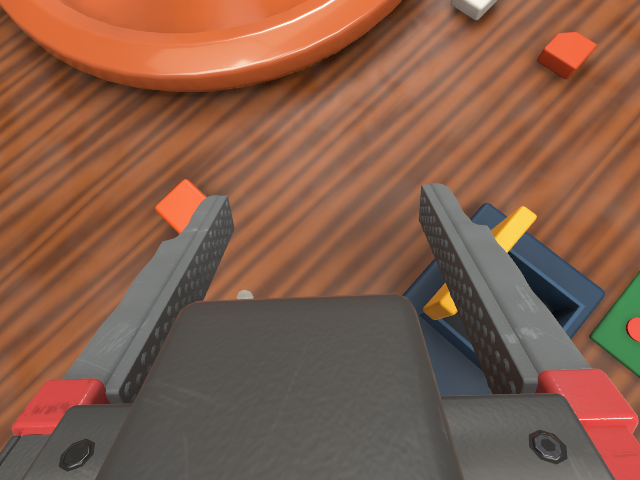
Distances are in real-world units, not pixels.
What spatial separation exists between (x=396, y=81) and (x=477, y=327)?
0.28m

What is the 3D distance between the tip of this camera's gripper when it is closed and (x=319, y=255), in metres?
0.13

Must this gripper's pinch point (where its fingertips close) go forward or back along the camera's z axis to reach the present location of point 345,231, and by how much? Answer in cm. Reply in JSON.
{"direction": "forward", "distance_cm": 12.8}

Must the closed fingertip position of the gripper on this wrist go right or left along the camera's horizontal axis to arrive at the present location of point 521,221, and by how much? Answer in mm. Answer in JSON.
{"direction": "right", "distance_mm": 102}

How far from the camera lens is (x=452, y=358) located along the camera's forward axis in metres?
0.26

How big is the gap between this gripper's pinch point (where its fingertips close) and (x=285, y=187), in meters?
0.15

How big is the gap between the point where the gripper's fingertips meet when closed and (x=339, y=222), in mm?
131

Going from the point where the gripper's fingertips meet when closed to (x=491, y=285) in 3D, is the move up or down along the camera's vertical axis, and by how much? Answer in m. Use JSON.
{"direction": "down", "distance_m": 0.026}

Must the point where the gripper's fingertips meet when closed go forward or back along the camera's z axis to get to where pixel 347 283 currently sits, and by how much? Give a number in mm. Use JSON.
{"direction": "forward", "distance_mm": 118}

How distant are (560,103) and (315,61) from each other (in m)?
0.20

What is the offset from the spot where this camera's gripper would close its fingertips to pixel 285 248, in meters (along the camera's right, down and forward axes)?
(-0.028, 0.021, 0.128)

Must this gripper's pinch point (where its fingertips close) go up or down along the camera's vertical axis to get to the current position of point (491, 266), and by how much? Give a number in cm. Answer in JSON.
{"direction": "down", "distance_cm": 2.1}

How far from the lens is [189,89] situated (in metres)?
0.32

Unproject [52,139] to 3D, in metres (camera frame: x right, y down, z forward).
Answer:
(-0.230, -0.086, 0.334)

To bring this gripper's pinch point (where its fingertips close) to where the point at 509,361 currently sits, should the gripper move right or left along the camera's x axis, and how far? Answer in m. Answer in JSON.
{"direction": "right", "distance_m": 0.038}

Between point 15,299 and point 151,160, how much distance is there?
0.486 ft

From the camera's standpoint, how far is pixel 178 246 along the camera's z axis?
12.8 cm

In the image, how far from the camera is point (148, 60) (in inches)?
12.12

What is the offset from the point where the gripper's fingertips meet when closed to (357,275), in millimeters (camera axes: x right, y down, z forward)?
(26, 40, 119)

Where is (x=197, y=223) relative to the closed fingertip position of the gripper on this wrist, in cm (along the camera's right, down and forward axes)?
(-4.7, 0.8, -2.5)
